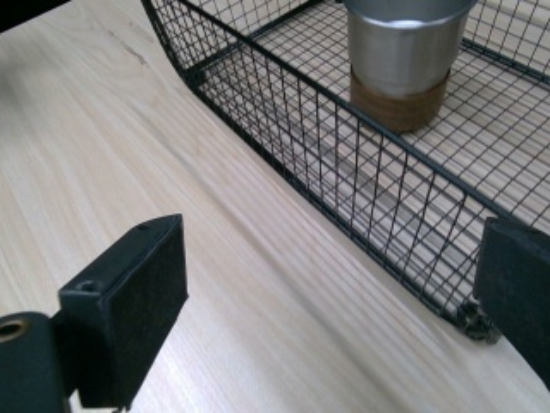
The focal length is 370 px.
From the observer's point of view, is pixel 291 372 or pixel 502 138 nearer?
pixel 291 372

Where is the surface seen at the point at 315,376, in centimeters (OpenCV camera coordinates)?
(2.2, 9.0, 19.7)

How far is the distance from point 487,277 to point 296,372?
0.14 meters

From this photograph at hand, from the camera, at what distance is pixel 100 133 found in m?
0.33

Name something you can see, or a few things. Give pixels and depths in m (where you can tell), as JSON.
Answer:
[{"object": "black wire basket", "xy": [291, 110]}, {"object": "steel cup", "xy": [403, 52], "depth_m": 0.212}]

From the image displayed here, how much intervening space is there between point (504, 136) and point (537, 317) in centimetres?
22.8

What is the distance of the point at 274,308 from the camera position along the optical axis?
220 millimetres

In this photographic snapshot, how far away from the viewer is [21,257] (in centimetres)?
27.1

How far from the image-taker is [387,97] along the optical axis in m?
0.25

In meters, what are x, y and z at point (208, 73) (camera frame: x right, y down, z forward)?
(-0.062, -0.125, 0.354)

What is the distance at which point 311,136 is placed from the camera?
28.8 centimetres

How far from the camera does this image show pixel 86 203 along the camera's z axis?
0.950 feet

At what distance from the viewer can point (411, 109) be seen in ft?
0.82

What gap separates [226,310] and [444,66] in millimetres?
201

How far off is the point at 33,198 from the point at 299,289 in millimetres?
226

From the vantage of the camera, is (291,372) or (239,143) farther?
(239,143)

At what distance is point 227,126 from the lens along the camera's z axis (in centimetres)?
31.1

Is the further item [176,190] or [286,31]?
[286,31]
